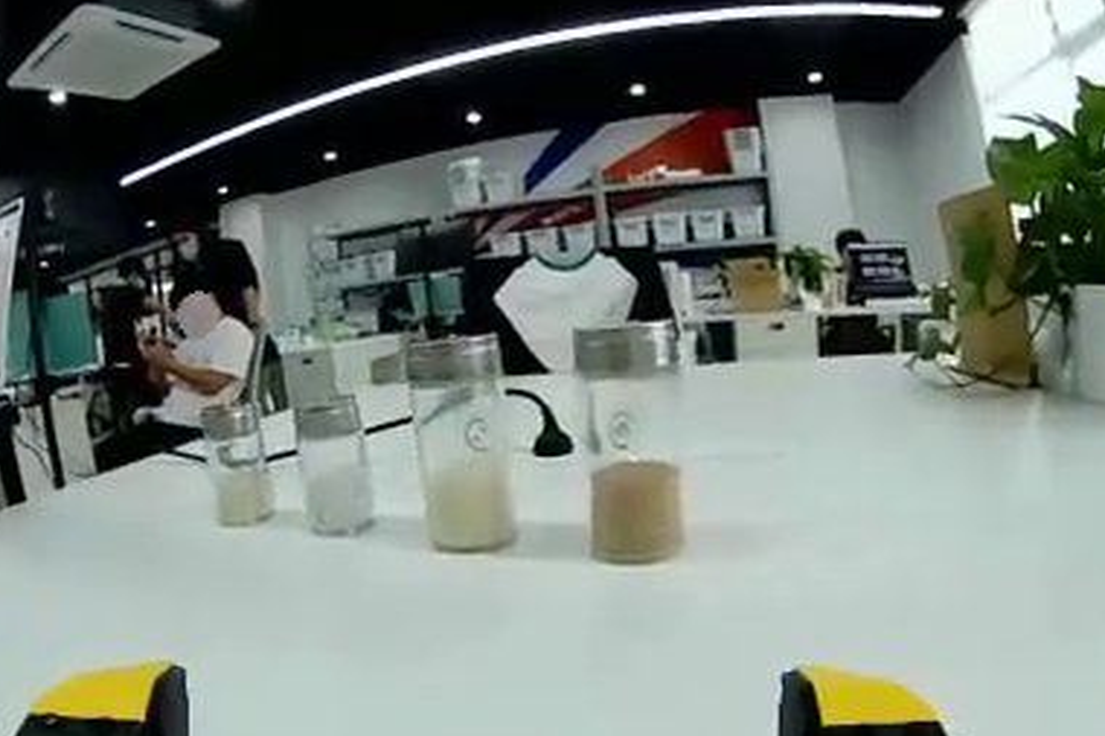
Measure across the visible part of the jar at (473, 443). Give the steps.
Real size ≈ 4.9 cm
Opposite edges: (420, 449), (507, 440)
Size in pixels = sqrt((507 - 420)^2 + (449 - 440)^2) = 87 px
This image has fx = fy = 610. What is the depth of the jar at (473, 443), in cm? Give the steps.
Distance from the camera = focal length * real size / size in pixels = 610 * 4.9 / 87 = 34.4 cm
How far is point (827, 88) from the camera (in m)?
4.093
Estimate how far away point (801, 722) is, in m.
0.081
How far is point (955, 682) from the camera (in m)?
0.150
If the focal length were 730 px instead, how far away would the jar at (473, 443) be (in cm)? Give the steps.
Distance from the camera = focal length * real size / size in pixels = 730 * 4.9 / 87 = 41.1 cm
